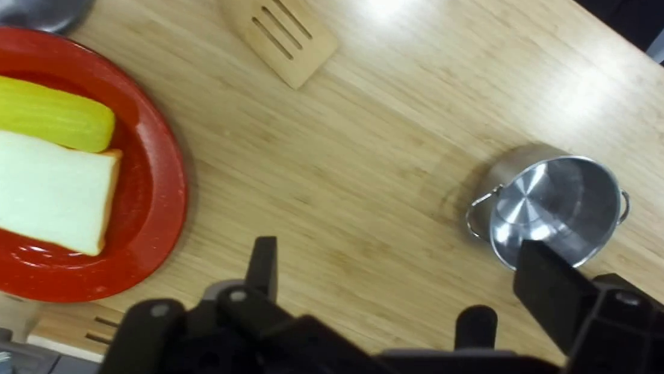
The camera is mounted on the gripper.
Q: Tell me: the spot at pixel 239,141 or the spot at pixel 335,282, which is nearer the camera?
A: Between the spot at pixel 239,141 and the spot at pixel 335,282, the one more in the foreground is the spot at pixel 239,141.
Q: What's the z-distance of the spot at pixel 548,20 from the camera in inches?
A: The photo places the spot at pixel 548,20 at a depth of 15.6 inches.
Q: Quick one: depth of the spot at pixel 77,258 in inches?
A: From the lens, the spot at pixel 77,258 is about 16.9 inches away.
